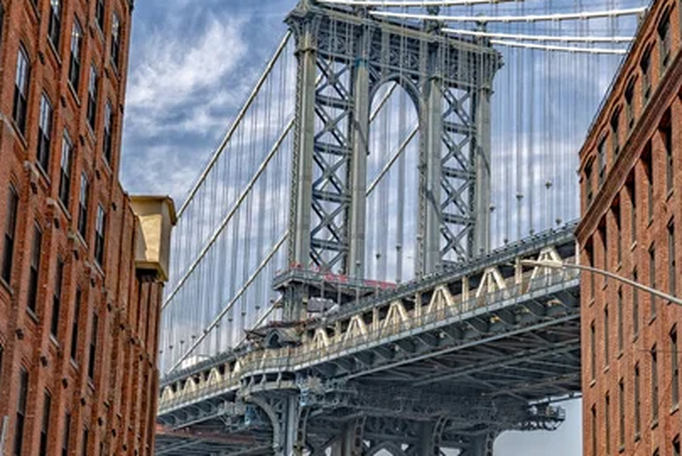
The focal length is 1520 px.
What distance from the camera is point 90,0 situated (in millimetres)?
41074

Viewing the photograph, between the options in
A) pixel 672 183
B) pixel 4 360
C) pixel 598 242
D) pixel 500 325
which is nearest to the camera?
pixel 4 360

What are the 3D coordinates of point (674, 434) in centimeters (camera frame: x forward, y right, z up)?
(4001, 882, -547)

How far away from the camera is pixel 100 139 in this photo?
42074mm

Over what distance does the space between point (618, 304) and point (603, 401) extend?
4.04 metres

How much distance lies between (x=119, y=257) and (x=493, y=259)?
3414cm

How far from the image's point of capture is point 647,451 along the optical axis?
43549mm

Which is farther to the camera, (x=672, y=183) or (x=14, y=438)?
(x=672, y=183)

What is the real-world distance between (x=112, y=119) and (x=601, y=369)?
62.1ft

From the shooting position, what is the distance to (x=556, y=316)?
7347cm

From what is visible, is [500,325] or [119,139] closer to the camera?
[119,139]

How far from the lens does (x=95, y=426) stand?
42.1 metres

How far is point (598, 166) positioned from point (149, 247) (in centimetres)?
1621

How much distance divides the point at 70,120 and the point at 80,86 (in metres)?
1.84

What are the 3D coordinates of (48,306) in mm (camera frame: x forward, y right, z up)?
(34902, -6705, -1798)

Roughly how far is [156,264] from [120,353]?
208 inches

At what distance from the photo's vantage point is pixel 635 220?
47778 millimetres

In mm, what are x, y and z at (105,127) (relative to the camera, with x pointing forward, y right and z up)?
(44026, -6782, 2890)

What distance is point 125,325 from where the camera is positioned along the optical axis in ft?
155

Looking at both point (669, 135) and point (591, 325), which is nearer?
point (669, 135)

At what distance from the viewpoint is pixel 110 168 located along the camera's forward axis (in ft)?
146

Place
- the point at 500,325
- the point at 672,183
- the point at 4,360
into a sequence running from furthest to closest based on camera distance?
1. the point at 500,325
2. the point at 672,183
3. the point at 4,360

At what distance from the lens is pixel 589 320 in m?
55.3
